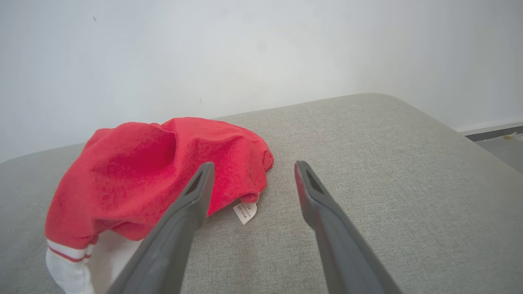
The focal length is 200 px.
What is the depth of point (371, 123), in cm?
33.7
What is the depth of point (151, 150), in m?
0.19
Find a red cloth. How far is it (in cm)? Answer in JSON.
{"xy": [126, 179], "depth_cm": 18.2}
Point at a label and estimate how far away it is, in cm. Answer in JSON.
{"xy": [246, 209], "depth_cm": 22.1}
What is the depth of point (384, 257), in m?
0.17
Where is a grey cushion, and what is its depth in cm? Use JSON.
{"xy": [427, 194], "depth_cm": 21.2}
